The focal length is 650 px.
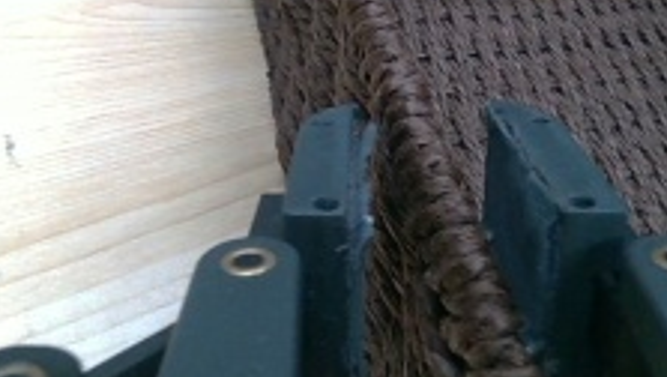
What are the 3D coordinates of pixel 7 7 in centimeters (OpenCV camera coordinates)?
(-13.8, -7.7, 27.2)

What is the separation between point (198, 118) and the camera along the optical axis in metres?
0.250

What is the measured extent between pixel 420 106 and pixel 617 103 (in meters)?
0.201

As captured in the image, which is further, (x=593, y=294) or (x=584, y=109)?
(x=584, y=109)

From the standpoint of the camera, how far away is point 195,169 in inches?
9.24

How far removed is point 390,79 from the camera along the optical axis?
0.103 m

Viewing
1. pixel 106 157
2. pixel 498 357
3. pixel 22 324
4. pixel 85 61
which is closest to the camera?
pixel 498 357

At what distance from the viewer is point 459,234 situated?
0.280 ft

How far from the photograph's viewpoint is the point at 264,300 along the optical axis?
6.6 cm

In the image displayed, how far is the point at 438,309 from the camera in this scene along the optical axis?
88 mm

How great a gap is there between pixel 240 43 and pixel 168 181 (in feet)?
0.260

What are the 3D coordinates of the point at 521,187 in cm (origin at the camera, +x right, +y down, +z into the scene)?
(2.5, 0.0, 8.6)

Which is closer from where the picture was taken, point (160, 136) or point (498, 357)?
point (498, 357)

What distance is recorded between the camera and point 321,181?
0.274 ft

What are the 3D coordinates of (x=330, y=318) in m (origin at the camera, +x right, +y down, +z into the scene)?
(0.000, 0.015, 0.080)

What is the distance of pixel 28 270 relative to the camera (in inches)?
8.04

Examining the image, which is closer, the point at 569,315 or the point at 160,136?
the point at 569,315

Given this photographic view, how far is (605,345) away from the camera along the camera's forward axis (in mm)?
77

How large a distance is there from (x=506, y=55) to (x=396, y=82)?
7.55 inches

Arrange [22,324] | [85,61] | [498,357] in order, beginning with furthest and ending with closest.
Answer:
[85,61] > [22,324] > [498,357]

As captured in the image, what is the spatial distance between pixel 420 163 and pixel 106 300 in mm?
141

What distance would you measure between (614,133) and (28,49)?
0.781ft

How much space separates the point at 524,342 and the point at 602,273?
0.012 meters
